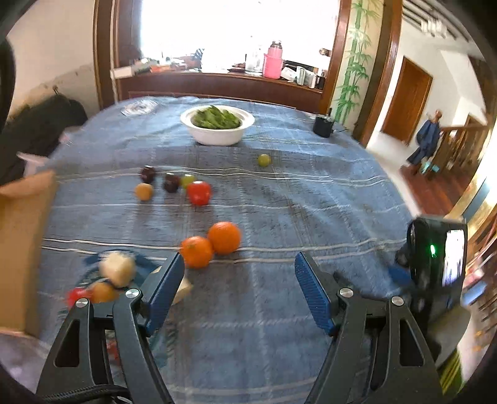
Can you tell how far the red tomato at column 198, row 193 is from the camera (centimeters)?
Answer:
The red tomato at column 198, row 193 sits about 26.7cm away.
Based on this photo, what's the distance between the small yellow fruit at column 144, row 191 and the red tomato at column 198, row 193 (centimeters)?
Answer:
My estimate is 8.7cm.
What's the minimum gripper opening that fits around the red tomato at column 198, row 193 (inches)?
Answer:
My estimate is 1.4in.
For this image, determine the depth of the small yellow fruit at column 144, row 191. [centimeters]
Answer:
Estimated at 26.5cm.
